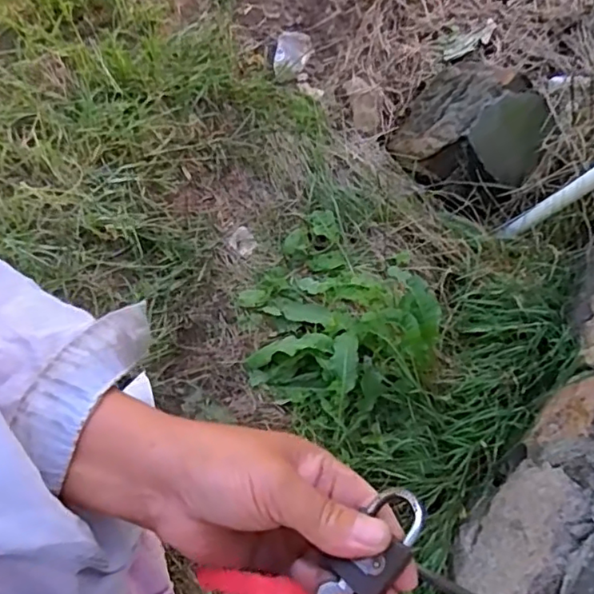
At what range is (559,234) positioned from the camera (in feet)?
4.331

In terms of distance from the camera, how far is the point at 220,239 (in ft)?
4.594

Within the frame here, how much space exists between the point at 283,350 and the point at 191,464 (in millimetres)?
984

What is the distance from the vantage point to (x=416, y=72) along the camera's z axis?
1.659m

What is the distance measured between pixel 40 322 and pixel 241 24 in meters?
1.503

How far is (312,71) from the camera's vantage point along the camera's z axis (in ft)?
5.317

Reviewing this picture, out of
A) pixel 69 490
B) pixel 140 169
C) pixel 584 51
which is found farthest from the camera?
pixel 584 51

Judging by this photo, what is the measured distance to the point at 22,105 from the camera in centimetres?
133.2

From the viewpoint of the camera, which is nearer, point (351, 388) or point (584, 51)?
point (351, 388)

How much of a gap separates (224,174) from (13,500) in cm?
129.4

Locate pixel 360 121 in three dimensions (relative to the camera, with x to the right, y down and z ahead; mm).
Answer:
(162, -453, 1555)

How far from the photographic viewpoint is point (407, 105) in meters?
1.629

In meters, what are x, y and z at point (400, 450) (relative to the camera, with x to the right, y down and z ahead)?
(0.202, 0.299, 1.156)

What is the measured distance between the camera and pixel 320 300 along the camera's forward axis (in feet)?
4.519

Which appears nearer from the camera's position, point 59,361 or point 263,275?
point 59,361

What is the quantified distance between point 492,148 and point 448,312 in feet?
1.327

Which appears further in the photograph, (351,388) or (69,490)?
(351,388)

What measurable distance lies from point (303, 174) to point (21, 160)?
653 mm

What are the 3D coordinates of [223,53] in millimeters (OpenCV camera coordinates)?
(-191, -629, 1542)

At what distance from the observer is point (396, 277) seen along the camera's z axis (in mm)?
1190

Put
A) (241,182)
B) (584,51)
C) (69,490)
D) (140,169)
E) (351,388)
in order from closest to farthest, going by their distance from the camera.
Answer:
(69,490), (351,388), (140,169), (241,182), (584,51)

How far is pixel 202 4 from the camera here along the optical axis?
163.4 cm

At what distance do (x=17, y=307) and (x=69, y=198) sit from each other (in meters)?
1.033
